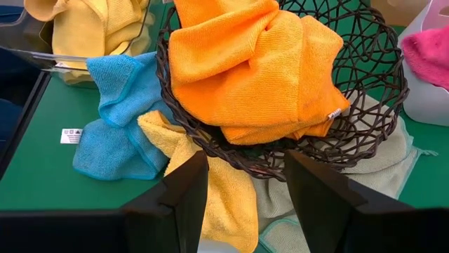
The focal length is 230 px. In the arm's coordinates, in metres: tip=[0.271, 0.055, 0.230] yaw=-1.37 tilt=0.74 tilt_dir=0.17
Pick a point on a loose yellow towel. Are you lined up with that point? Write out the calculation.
Loose yellow towel: pixel (224, 204)
Going straight down, the gripper lands at: (228, 198)
Gap right in the image ~ -0.005 m
Gap up in the image ~ -0.007 m
Image right, in the arm's axes = (cos(yaw), sin(yaw)) = (cos(-1.37), sin(-1.37)) = (0.199, -0.980)
Image up, in the arm's axes = (-sin(yaw), cos(yaw)) = (0.980, 0.199)
Move = gap right * image right + gap up * image up = -0.005 * (0.199, -0.980) + (-0.007) * (0.980, 0.199) = (-0.008, 0.004) m
Goal = tip + move = (0.271, 0.055) + (-0.008, 0.004) = (0.263, 0.059) m
Length of the move = sqrt((-0.008)**2 + 0.004**2) = 0.009 m
Lined up (within 0.02 m)? 0.009 < 0.02, so yes
